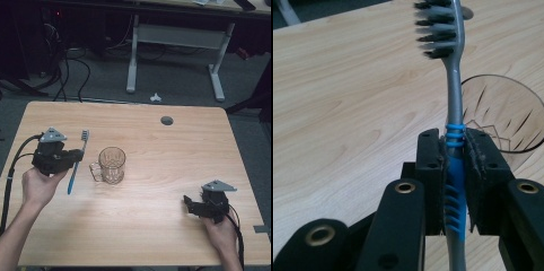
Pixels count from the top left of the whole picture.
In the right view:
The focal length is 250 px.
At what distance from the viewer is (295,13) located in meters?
1.47

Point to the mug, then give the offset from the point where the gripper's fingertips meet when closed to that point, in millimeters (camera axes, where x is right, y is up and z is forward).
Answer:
[504,117], offset (73, 25, 115)

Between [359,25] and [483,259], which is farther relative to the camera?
[359,25]

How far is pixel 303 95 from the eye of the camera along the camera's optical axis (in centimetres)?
31.1

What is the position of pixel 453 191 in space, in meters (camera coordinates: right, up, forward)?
(0.018, -0.022, 0.096)

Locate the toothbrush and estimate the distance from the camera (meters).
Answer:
(454, 102), 0.097 meters

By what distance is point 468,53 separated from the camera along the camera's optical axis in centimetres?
37.6

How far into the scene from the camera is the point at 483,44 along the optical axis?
0.39 meters

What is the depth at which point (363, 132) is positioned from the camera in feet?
0.94

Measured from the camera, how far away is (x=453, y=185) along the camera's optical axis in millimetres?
97

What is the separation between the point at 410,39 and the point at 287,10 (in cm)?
138.4

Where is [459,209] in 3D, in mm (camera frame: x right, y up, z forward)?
(20, -29, 95)

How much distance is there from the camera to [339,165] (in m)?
0.26

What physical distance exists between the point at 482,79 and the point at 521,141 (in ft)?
0.22

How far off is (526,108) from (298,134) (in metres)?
0.23

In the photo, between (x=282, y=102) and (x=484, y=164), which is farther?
(x=282, y=102)

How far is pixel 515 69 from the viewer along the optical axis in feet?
1.19

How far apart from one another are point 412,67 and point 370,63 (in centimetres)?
5.9

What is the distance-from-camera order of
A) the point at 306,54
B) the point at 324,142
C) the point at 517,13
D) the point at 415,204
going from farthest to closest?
1. the point at 517,13
2. the point at 306,54
3. the point at 324,142
4. the point at 415,204
